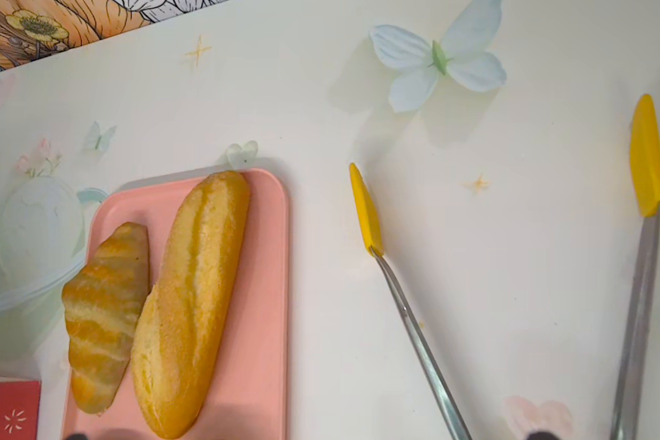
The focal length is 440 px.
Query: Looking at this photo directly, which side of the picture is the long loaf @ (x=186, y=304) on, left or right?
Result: left
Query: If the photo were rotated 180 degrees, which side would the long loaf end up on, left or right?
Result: right
